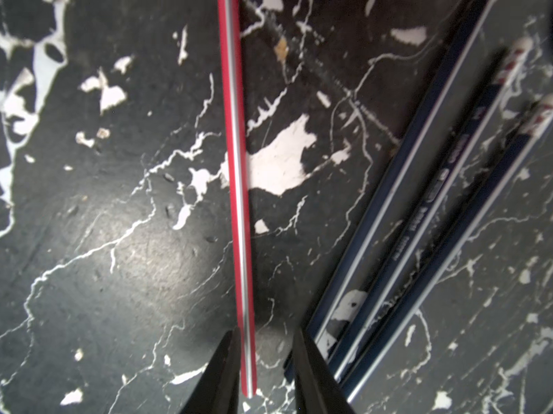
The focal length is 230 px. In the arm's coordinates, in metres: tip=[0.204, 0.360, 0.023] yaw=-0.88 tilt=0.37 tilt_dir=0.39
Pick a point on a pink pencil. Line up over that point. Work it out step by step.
Pink pencil: at (242, 281)
Spot straight below the gripper: (267, 325)
Offset right in the image: about -0.011 m
Offset up in the image: about 0.022 m
Image right, in the arm's axes = (cos(yaw), sin(yaw)) = (cos(-0.88), sin(-0.88)) = (0.637, -0.771)
Image up, in the arm's axes = (-sin(yaw), cos(yaw)) = (0.771, 0.637)
Move = offset right * image right + offset up * image up = -0.011 * (0.637, -0.771) + 0.022 * (0.771, 0.637) = (0.010, 0.022) m
New position = tip + move = (0.204, 0.360) + (0.010, 0.022) = (0.214, 0.382) m
Distance to move = sqrt(0.010^2 + 0.022^2) = 0.024 m
Lined up already (within 0.02 m)? 0.024 >= 0.02, so no
